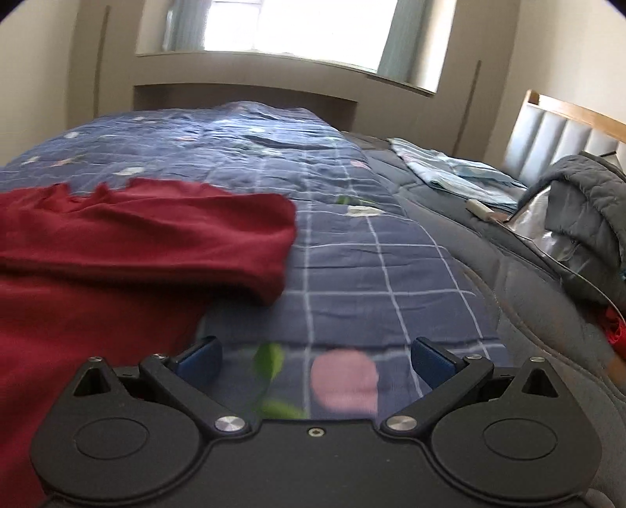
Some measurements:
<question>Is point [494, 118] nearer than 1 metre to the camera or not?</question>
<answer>No</answer>
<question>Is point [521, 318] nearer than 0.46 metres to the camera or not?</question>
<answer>Yes</answer>
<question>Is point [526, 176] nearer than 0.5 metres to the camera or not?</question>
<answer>No</answer>
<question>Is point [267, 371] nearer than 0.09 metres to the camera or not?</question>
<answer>No</answer>
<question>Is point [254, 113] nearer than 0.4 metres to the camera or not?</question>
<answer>No</answer>
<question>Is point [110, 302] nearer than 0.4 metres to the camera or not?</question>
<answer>Yes</answer>
